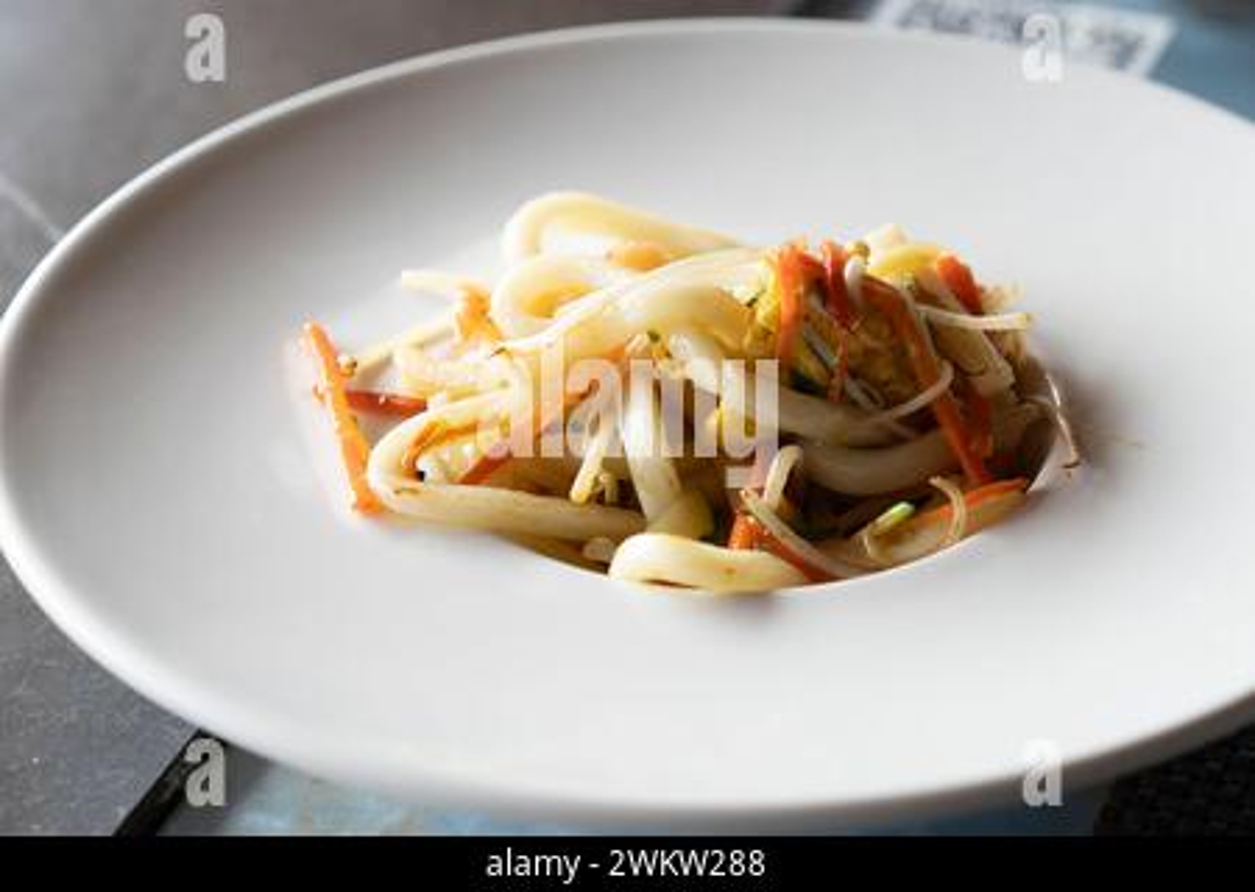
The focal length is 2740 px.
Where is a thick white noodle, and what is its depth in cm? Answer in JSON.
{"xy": [656, 305], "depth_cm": 53.5}
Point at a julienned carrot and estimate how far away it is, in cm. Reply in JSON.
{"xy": [927, 377], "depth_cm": 53.9}
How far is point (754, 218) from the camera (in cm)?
59.7
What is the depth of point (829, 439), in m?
0.537
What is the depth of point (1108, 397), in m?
0.539
